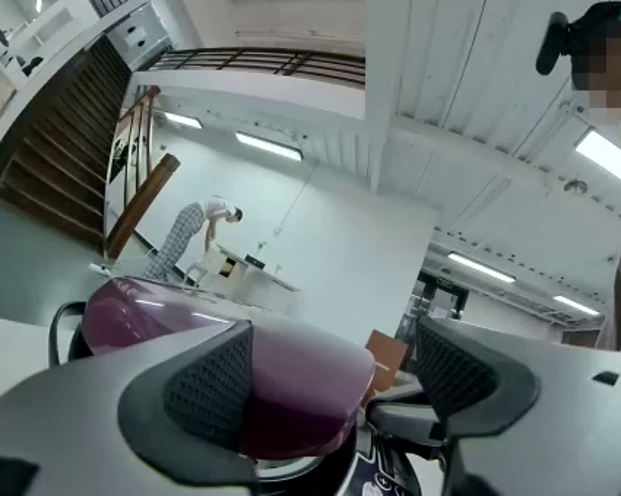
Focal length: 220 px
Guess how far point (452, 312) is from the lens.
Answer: approximately 4.71 meters
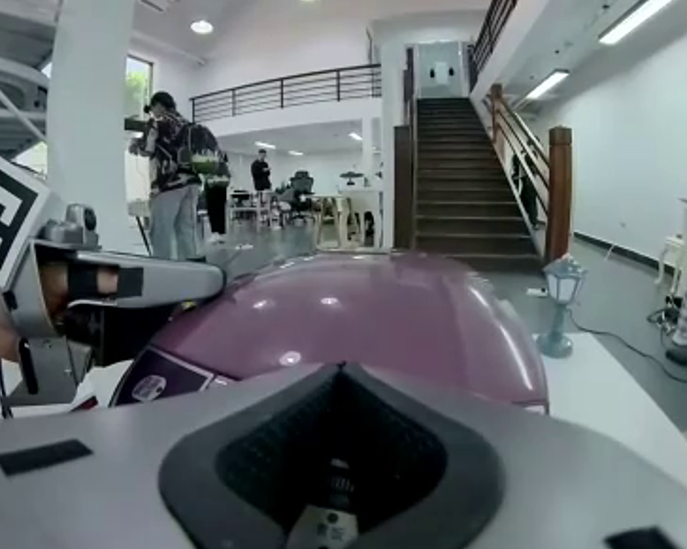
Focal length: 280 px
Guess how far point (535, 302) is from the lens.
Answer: approximately 1.77 meters
